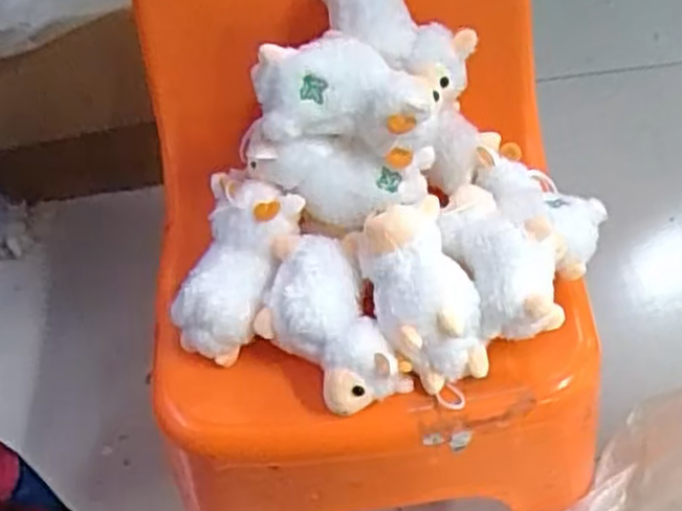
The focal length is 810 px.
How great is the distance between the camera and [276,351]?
562 millimetres

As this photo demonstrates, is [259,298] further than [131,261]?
No

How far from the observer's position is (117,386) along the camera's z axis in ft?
3.09

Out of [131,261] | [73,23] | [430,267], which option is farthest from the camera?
[131,261]

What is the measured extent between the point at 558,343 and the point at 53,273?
692mm

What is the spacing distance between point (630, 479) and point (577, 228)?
0.26 metres

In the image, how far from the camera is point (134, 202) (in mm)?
1032

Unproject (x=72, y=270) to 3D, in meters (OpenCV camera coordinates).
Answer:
(-0.324, 0.019, 1.023)

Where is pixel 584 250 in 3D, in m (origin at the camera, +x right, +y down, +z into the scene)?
(0.175, -0.003, 0.567)

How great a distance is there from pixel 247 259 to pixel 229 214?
1.29 inches

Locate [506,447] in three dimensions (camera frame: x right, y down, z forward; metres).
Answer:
(0.115, 0.134, 0.551)

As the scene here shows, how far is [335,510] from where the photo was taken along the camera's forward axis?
1.954ft

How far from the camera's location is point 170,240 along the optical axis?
67.8cm

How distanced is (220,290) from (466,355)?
6.60 inches

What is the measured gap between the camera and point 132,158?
1032 millimetres

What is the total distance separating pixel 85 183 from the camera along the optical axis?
42.84 inches

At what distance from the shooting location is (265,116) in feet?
1.74

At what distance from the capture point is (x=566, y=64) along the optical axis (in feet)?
3.88

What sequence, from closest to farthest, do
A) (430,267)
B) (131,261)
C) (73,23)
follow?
(430,267)
(73,23)
(131,261)

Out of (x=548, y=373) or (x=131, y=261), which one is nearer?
(x=548, y=373)

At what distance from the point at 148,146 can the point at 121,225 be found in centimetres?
10.4

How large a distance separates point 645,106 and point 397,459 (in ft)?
2.64

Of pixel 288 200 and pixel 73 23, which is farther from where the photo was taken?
pixel 73 23
